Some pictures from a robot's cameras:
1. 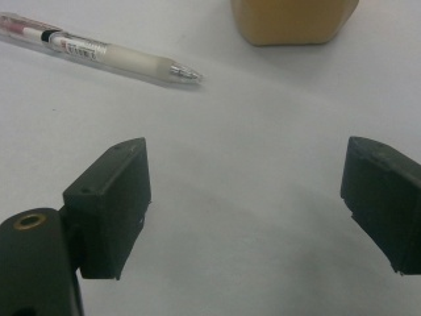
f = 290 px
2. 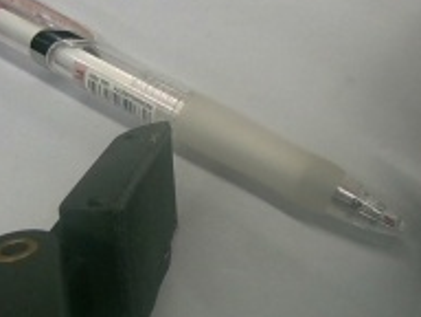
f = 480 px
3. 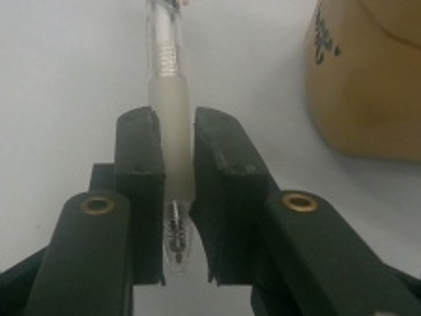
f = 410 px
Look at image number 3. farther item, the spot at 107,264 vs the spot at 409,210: The spot at 409,210.
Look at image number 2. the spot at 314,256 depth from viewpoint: 0.10m.
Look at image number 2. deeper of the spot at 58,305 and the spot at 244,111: The spot at 244,111.
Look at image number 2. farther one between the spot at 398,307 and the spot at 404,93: The spot at 404,93.
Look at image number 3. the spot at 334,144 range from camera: 0.16m.
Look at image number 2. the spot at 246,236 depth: 0.10m.
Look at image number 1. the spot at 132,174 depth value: 0.08m.
